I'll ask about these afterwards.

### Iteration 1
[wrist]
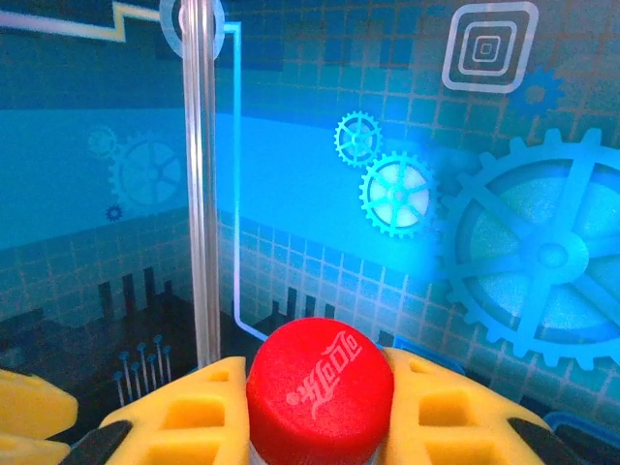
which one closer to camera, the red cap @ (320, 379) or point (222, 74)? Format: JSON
{"answer": "red cap @ (320, 379)"}
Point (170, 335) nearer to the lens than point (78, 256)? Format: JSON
{"answer": false}

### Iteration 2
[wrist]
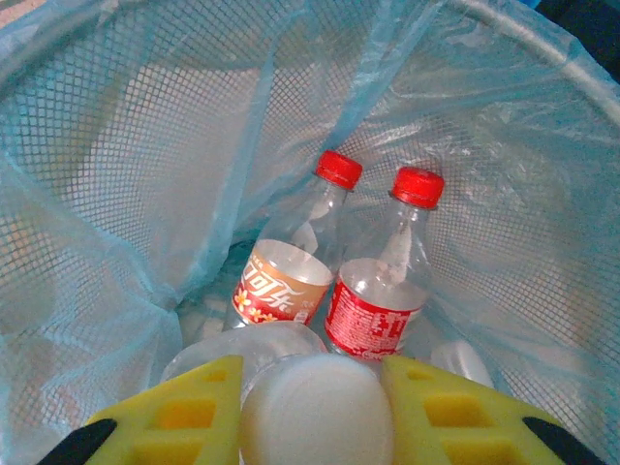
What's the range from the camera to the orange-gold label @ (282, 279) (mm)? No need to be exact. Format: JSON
{"answer_mm": 250}

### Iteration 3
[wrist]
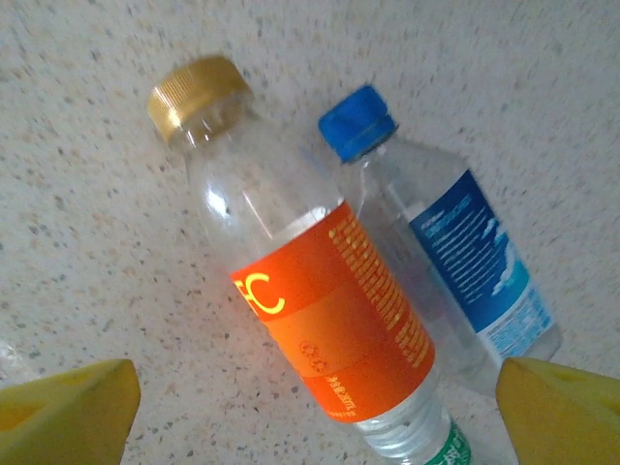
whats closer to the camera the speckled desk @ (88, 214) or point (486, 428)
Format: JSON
{"answer": "speckled desk @ (88, 214)"}

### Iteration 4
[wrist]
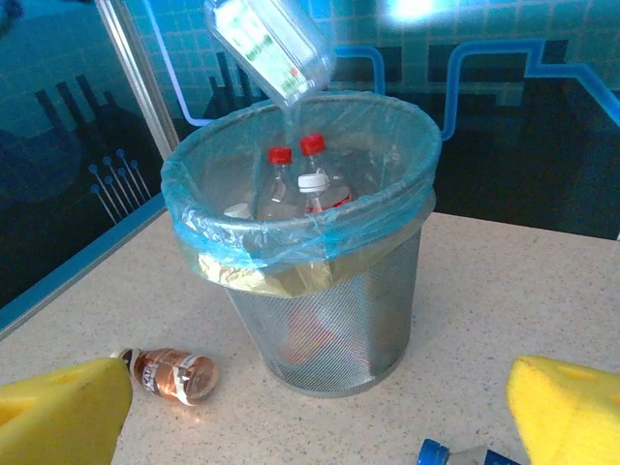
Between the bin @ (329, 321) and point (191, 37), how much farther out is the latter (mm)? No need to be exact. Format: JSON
{"answer_mm": 393}
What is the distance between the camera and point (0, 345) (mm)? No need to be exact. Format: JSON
{"answer_mm": 611}
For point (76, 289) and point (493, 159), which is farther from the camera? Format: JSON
{"answer": "point (76, 289)"}

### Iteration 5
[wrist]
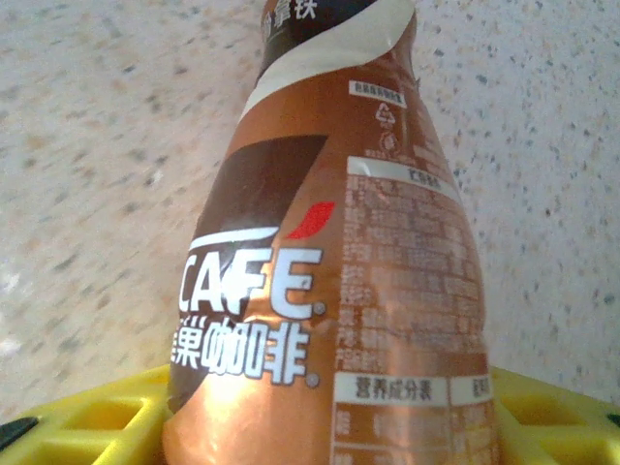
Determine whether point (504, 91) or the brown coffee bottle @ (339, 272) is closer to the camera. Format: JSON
{"answer": "brown coffee bottle @ (339, 272)"}
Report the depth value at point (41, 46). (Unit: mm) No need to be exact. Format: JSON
{"answer_mm": 100}
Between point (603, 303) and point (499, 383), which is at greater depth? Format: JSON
{"answer": "point (603, 303)"}
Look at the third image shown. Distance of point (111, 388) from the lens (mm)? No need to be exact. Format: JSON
{"answer_mm": 81}
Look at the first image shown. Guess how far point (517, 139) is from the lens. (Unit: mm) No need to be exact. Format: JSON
{"answer_mm": 435}
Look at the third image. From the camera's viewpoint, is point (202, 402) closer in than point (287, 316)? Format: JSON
{"answer": false}
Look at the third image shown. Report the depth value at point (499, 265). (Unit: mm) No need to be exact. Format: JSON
{"answer_mm": 165}
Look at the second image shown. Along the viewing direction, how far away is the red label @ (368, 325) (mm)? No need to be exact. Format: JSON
{"answer_mm": 251}
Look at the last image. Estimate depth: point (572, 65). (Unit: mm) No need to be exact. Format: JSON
{"answer_mm": 147}
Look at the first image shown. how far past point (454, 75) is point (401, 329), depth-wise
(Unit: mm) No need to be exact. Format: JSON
{"answer_mm": 138}
